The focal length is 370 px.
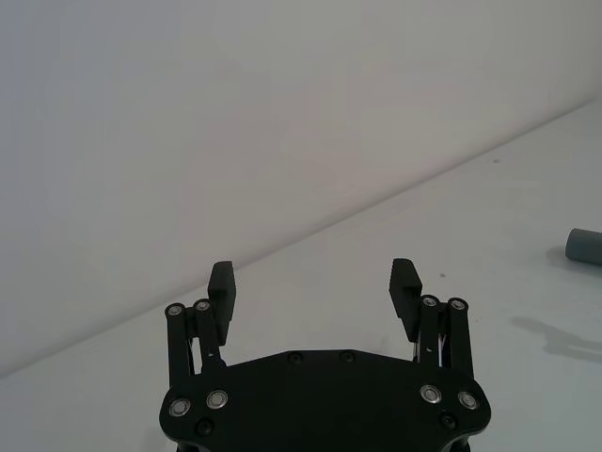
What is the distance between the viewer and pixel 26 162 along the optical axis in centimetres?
32.6

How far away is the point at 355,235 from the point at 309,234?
2.58 inches

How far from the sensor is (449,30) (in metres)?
0.495

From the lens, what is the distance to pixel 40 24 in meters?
0.292

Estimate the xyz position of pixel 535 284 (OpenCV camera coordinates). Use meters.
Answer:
(0.216, 0.053, 0.337)

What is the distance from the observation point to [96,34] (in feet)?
1.021

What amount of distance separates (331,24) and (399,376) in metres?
0.413

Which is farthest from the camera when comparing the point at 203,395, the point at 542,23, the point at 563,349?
the point at 542,23

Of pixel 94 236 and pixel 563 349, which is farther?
pixel 94 236

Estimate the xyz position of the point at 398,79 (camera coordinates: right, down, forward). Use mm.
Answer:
(131, -197, 492)

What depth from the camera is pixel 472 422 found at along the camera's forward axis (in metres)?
0.095

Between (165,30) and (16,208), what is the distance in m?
0.214

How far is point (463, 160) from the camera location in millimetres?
611

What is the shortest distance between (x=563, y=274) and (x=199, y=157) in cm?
37.8

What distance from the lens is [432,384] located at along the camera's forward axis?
0.105 meters

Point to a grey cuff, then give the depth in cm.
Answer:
(584,247), 33.4 cm

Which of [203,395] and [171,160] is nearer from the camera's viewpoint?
[203,395]

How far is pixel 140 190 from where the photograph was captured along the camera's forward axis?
386 mm
